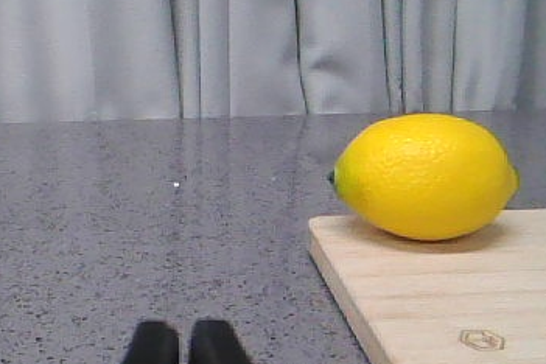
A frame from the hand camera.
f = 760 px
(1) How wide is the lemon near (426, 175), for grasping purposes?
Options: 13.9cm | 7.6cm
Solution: 7.6cm
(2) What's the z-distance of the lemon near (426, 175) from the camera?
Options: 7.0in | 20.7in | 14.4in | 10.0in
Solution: 14.4in
